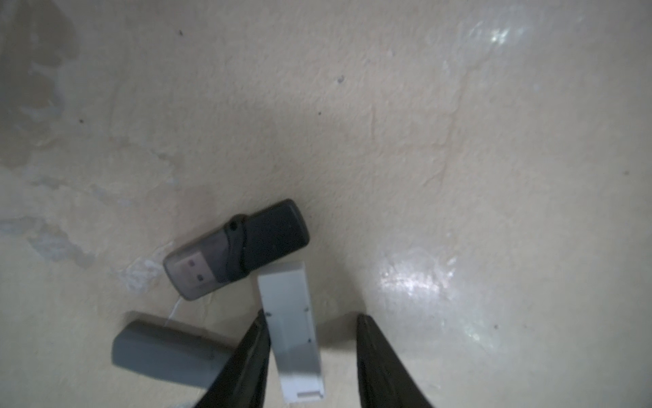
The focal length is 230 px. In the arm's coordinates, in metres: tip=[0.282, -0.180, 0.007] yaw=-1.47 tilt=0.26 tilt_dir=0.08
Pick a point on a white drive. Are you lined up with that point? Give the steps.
White drive: at (292, 328)
Going straight down, the gripper lands at: (318, 328)
Error right in the image ≈ -0.009 m
Error up in the image ≈ 0.009 m
Image right, in the arm's axes = (cos(yaw), sin(yaw)) = (cos(-1.47), sin(-1.47)) = (0.101, -0.995)
Image up, in the arm's axes = (-sin(yaw), cos(yaw)) = (0.995, 0.101)
Move = error right * image right + error up * image up = -0.009 * (0.101, -0.995) + 0.009 * (0.995, 0.101) = (0.008, 0.010) m
Target = tip + move = (0.282, -0.180) + (0.008, 0.010) = (0.290, -0.170) m
Length of the move = sqrt(0.008^2 + 0.010^2) = 0.013 m
Lined up (within 0.02 m)? 0.013 < 0.02, so yes
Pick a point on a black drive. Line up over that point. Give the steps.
Black drive: at (243, 247)
Going straight down, the gripper lands at: (318, 328)
Error right in the image ≈ -0.024 m
Error up in the image ≈ 0.039 m
Image right, in the arm's axes = (cos(yaw), sin(yaw)) = (cos(-1.47), sin(-1.47)) = (0.101, -0.995)
Image up, in the arm's axes = (-sin(yaw), cos(yaw)) = (0.995, 0.101)
Move = error right * image right + error up * image up = -0.024 * (0.101, -0.995) + 0.039 * (0.995, 0.101) = (0.036, 0.028) m
Target = tip + move = (0.282, -0.180) + (0.036, 0.028) = (0.318, -0.152) m
Length of the move = sqrt(0.036^2 + 0.028^2) = 0.046 m
Lined up before the move (within 0.02 m)? 0.046 >= 0.02, so no
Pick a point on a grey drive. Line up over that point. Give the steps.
Grey drive: at (165, 350)
Going straight down, the gripper lands at: (318, 328)
Error right in the image ≈ -0.060 m
Error up in the image ≈ -0.003 m
Image right, in the arm's axes = (cos(yaw), sin(yaw)) = (cos(-1.47), sin(-1.47)) = (0.101, -0.995)
Image up, in the arm's axes = (-sin(yaw), cos(yaw)) = (0.995, 0.101)
Move = error right * image right + error up * image up = -0.060 * (0.101, -0.995) + (-0.003) * (0.995, 0.101) = (-0.009, 0.059) m
Target = tip + move = (0.282, -0.180) + (-0.009, 0.059) = (0.273, -0.121) m
Length of the move = sqrt((-0.009)^2 + 0.059^2) = 0.060 m
Lined up before the move (within 0.02 m)? 0.060 >= 0.02, so no
